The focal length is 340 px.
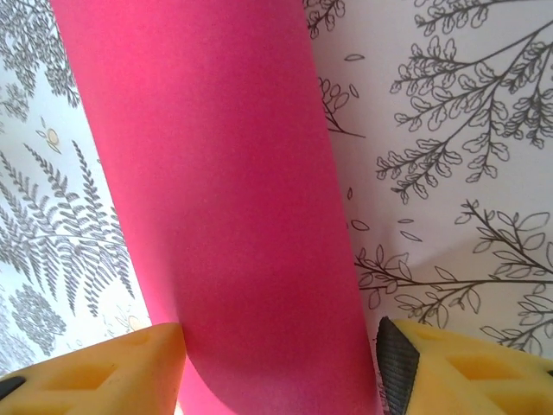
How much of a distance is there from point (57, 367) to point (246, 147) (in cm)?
5.8

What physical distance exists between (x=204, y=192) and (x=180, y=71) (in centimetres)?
2.6

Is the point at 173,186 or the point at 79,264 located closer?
the point at 173,186

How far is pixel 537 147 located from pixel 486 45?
2.5cm

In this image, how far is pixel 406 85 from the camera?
81 millimetres

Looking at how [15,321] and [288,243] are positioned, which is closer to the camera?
[288,243]

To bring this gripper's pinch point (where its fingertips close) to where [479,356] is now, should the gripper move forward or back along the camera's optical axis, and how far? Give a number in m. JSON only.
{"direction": "back", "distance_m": 0.023}

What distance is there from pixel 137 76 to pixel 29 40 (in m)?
0.113

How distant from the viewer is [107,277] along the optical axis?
17.2 cm

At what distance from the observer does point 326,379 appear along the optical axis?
0.088 metres

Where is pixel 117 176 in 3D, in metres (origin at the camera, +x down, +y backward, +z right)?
(-0.008, -0.088, -0.042)

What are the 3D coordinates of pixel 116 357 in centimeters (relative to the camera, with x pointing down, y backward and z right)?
(3.1, -7.0, -3.4)

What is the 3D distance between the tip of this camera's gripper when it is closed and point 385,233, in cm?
4.0

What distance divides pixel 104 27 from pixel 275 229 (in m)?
0.060

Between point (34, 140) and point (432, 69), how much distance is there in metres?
0.182

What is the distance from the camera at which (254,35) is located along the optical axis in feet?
0.232

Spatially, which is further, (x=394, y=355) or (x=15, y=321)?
(x=15, y=321)

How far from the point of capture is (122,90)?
77mm

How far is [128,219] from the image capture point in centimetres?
9.2

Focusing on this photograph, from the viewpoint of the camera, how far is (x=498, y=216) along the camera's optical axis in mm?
80

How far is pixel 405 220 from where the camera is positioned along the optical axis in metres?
0.091

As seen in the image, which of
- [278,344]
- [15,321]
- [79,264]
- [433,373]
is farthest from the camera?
[15,321]

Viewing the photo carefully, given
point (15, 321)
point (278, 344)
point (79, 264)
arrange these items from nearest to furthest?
point (278, 344)
point (79, 264)
point (15, 321)

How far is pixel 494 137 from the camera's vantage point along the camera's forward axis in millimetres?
76

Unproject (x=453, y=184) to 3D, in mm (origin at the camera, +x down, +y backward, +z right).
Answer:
(-6, -83, 43)

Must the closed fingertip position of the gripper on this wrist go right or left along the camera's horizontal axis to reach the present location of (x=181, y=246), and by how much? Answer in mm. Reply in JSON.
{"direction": "left", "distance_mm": 25}

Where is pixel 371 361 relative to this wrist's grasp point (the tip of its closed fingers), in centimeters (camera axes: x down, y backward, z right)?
(0.9, -0.4, 2.6)
